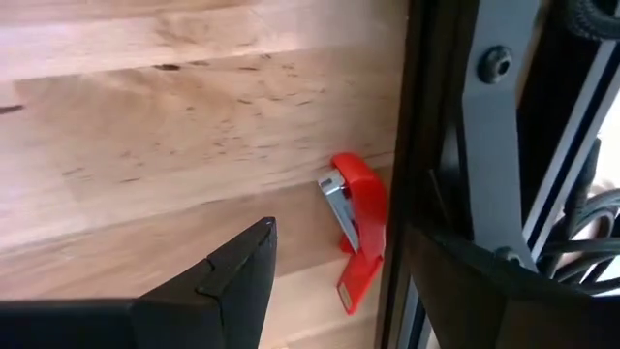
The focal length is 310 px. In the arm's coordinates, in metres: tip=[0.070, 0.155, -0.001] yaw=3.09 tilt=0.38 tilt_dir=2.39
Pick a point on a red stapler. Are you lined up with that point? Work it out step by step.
Red stapler: at (354, 228)
Where the gripper would land: (338, 214)
Offset right in the image: about 0.005 m
Offset up in the image: about -0.008 m
Image right, in the arm's axes = (cos(yaw), sin(yaw)) = (cos(3.09), sin(3.09)) = (-0.999, 0.052)
Image up, in the arm's axes = (-sin(yaw), cos(yaw)) = (-0.052, -0.999)
Move = offset right * image right + offset up * image up = 0.005 * (-0.999, 0.052) + (-0.008) * (-0.052, -0.999) = (-0.005, 0.008) m
New position = tip + move = (0.070, 0.155) + (-0.005, 0.008) = (0.065, 0.163) m
Length of the move = sqrt((-0.005)^2 + 0.008^2) = 0.009 m
Lined up (within 0.02 m)? 0.009 < 0.02, so yes
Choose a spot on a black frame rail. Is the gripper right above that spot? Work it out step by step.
Black frame rail: at (426, 145)
Where the gripper would land: (338, 214)
Offset right in the image: about 0.025 m
Offset up in the image: about 0.029 m
Image right, in the arm's axes = (cos(yaw), sin(yaw)) = (cos(3.09), sin(3.09)) = (-0.999, 0.052)
Image up, in the arm's axes = (-sin(yaw), cos(yaw)) = (-0.052, -0.999)
Move = offset right * image right + offset up * image up = 0.025 * (-0.999, 0.052) + 0.029 * (-0.052, -0.999) = (-0.026, -0.028) m
New position = tip + move = (0.070, 0.155) + (-0.026, -0.028) = (0.044, 0.127) m
Length of the move = sqrt((-0.026)^2 + (-0.028)^2) = 0.038 m
Lined up (within 0.02 m)? 0.038 >= 0.02, so no
